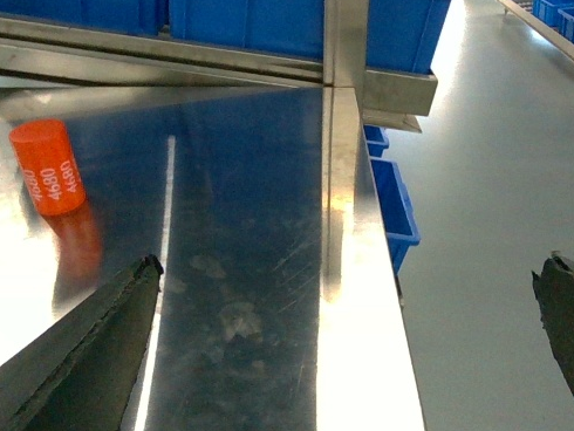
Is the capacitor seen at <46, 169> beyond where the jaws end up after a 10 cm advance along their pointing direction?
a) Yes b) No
a)
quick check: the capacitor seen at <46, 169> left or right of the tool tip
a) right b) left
b)
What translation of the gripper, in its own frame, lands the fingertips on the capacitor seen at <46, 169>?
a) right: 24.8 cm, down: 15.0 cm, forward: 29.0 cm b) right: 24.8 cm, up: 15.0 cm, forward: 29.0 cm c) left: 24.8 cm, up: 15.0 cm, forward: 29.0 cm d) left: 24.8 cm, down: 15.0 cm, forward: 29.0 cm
d)
